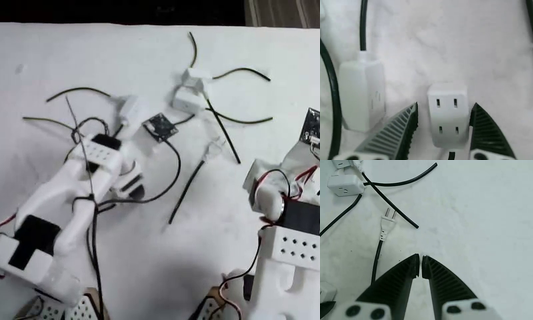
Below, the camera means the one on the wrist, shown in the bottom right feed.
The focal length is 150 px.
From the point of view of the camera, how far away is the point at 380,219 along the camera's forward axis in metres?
0.246

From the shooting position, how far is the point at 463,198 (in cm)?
23.2

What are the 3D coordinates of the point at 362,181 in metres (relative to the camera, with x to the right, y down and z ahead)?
(-0.100, -0.090, 0.245)

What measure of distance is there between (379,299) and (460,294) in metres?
0.046

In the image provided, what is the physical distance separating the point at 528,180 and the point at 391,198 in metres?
0.211

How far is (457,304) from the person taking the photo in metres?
0.078

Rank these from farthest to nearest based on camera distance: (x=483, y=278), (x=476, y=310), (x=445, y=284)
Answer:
1. (x=483, y=278)
2. (x=445, y=284)
3. (x=476, y=310)

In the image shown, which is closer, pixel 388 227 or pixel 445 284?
pixel 445 284

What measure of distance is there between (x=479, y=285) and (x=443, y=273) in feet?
0.403

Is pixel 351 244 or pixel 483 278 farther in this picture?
pixel 351 244

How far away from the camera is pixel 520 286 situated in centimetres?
20.2

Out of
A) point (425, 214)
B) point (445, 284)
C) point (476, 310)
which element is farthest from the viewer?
point (425, 214)

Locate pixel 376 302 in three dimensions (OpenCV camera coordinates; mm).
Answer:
(-25, 34, 80)

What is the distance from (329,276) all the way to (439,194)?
0.220m

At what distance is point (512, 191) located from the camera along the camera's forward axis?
0.223 metres

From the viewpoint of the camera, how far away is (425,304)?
0.216 meters

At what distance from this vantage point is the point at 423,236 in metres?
0.231

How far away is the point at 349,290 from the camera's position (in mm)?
235

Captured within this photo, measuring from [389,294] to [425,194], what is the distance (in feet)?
0.612

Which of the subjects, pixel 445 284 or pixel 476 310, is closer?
pixel 476 310

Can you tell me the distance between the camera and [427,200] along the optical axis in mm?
240

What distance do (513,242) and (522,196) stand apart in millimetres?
69

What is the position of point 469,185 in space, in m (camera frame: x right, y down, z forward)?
(0.070, -0.080, 0.234)
